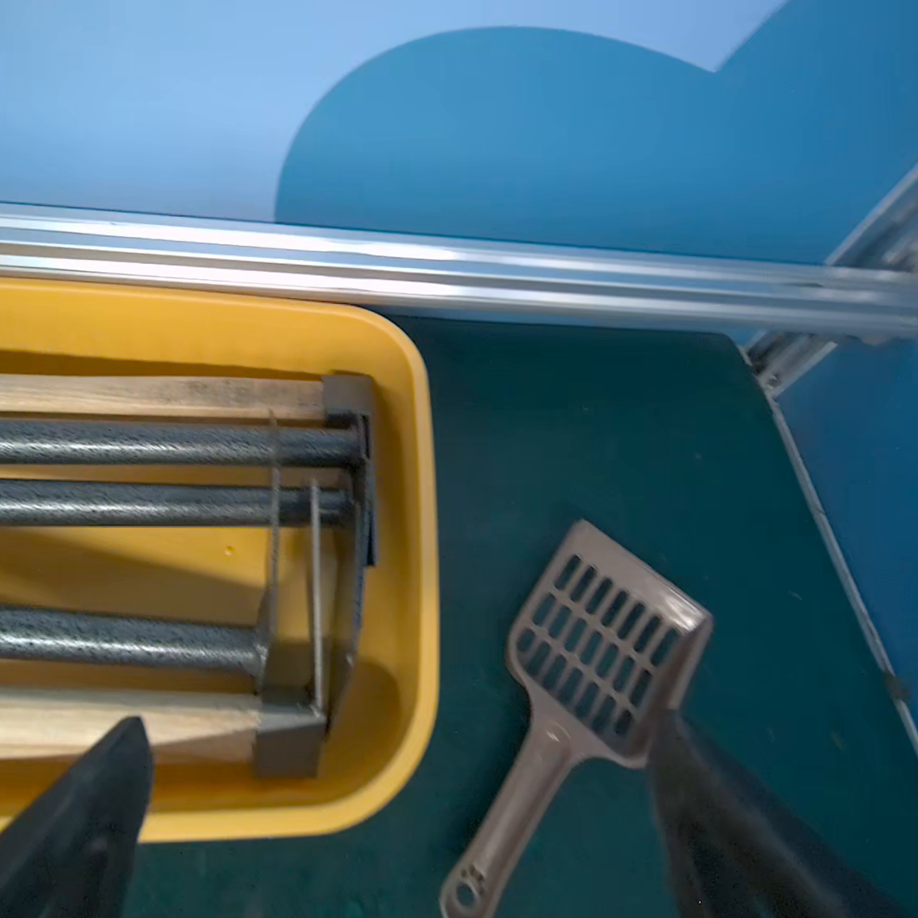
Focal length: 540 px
### From the tips of the fingers, how far forward along the approach axis is the speckled grey shaft at <57, 636>? Round it. Reply in plain English.
It's 12 centimeters.

### What's the forward offset of the grey slotted scoop at <609, 632> from the fingertips along the tool axis? Round it. Reply in plain English.
Around 18 centimeters to go.

### Side offset from my fingertips to the grey slotted scoop at <609, 632>? Round it. Reply in plain English.
Something like 13 centimeters right.

### Tell me the sideways distance I'd have to cover to line up with the speckled grey shaft at <57, 636>. Round it. Reply in plain English.
15 centimeters left.

